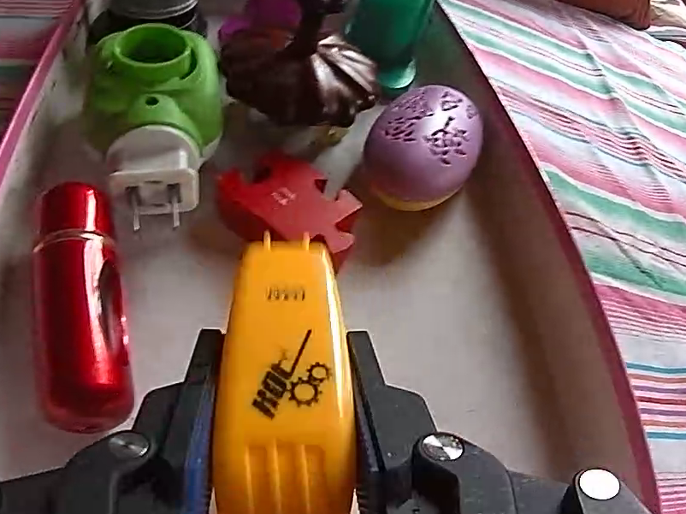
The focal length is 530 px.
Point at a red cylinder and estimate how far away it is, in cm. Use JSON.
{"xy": [79, 308], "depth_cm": 12.5}
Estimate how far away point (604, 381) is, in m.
0.136
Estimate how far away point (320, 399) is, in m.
0.091
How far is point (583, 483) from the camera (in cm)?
6.3
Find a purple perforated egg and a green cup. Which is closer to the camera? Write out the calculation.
Purple perforated egg: at (423, 144), depth: about 18.4 cm
Green cup: at (391, 16), depth: about 24.0 cm
Comparison: 18.4 < 24.0
Answer: purple perforated egg
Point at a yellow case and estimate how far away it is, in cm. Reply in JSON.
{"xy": [282, 396], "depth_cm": 9.2}
